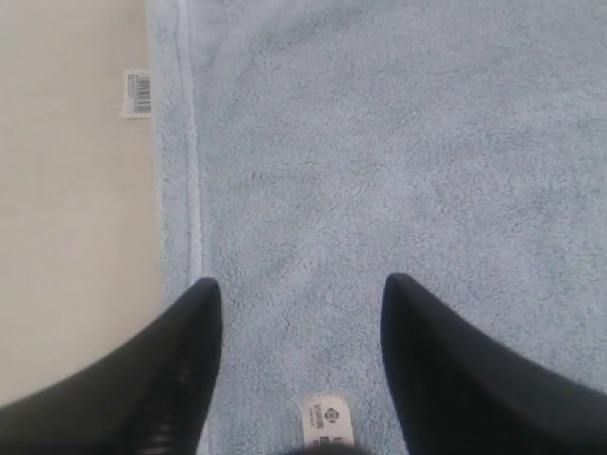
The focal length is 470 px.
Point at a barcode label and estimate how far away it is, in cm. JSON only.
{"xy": [136, 92], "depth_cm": 27.4}
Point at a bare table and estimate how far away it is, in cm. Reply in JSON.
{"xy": [67, 237], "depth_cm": 25.7}
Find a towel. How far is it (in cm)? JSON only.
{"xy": [399, 160], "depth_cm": 22.6}
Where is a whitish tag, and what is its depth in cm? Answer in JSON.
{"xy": [326, 421], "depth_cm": 20.3}
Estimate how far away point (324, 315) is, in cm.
21.5
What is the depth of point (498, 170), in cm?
21.5
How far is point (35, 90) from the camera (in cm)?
29.2
